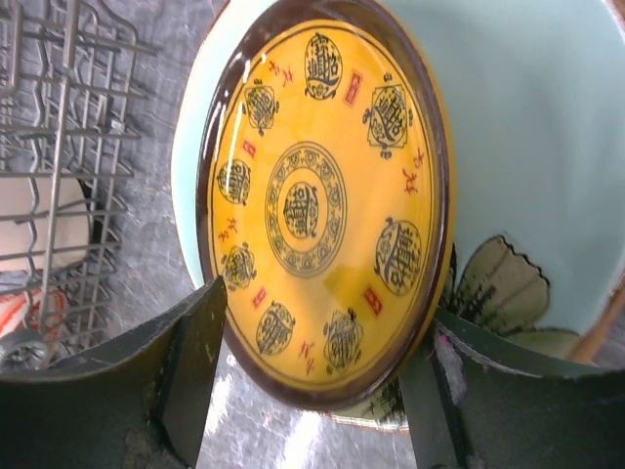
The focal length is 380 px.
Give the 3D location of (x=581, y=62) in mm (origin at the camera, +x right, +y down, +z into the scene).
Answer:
(73, -47, 102)

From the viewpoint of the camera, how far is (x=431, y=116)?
10.5 cm

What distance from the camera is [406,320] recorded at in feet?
0.387

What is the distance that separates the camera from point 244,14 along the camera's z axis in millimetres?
165

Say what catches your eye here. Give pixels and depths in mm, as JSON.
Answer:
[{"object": "pale teal plate", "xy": [527, 148], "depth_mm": 119}]

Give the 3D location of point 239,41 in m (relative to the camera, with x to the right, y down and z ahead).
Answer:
(-0.032, -0.086, 0.169)

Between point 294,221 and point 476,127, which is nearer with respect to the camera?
point 476,127

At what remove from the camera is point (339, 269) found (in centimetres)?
14.5

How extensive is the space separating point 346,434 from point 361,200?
0.135 meters

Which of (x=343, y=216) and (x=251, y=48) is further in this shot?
(x=251, y=48)

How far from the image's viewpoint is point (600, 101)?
100 mm

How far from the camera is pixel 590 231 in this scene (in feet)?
0.347

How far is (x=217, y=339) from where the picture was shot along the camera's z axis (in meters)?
0.135

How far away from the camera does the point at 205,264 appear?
0.657 ft

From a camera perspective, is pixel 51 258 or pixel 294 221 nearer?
pixel 294 221

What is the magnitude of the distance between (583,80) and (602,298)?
2.35 inches

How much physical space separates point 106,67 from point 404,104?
28.3 cm

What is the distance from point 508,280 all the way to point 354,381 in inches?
2.43
